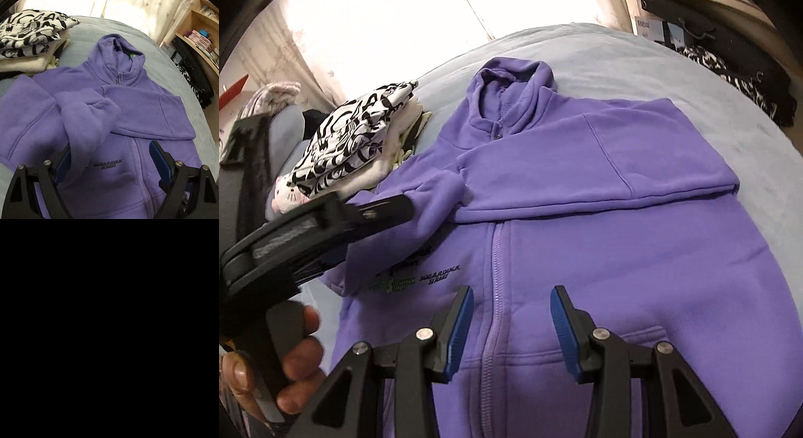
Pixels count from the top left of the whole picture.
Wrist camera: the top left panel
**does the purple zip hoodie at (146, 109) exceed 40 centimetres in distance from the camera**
No.

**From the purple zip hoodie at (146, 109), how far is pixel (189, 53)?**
100.9 centimetres.

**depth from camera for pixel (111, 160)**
16.7 centimetres.

